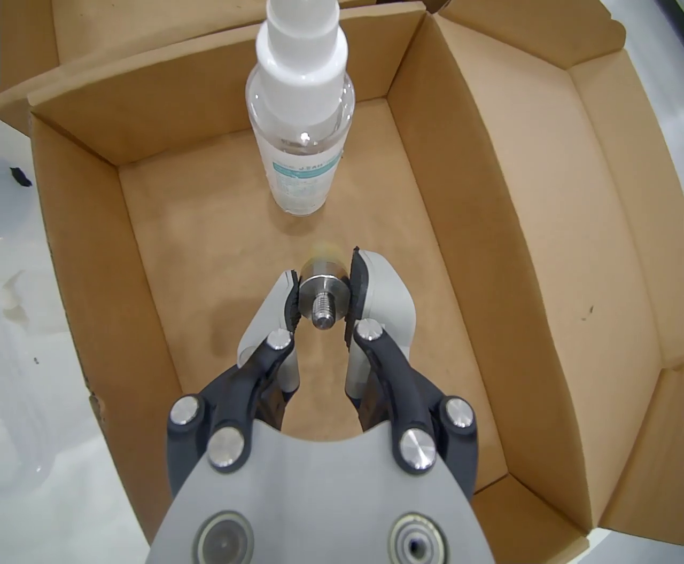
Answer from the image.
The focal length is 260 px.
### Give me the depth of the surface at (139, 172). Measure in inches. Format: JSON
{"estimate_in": 6.7}

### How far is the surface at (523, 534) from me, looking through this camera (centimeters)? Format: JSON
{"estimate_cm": 14.2}

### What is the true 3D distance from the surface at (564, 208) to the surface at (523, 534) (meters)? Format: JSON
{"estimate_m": 0.209}

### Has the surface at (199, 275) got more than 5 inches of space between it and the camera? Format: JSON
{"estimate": true}

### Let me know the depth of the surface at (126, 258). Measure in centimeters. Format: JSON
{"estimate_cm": 15.2}

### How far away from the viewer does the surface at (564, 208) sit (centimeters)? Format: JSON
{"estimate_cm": 15.2}

